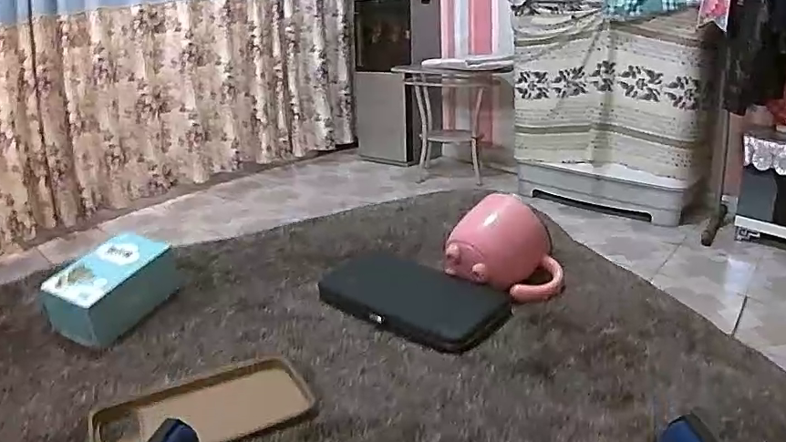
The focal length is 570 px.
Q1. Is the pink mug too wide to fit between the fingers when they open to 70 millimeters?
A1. Yes

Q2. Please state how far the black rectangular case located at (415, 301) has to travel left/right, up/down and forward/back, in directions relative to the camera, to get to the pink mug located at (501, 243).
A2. Right by 69 millimeters / up by 46 millimeters / forward by 11 millimeters

